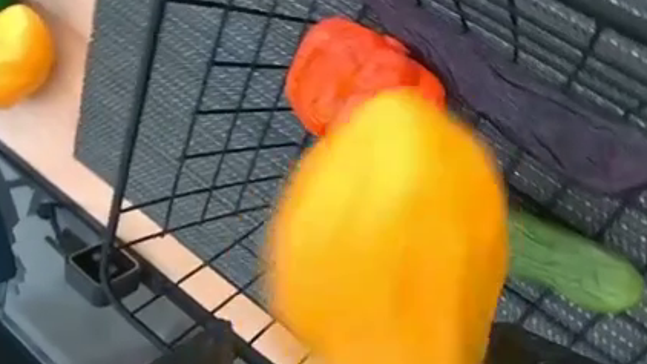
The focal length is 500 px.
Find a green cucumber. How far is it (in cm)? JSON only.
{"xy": [558, 260], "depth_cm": 23.6}
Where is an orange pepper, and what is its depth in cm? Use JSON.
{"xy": [350, 65], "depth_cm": 21.5}
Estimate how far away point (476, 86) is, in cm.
23.5
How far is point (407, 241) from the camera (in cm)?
10.3
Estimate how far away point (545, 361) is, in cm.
8.5
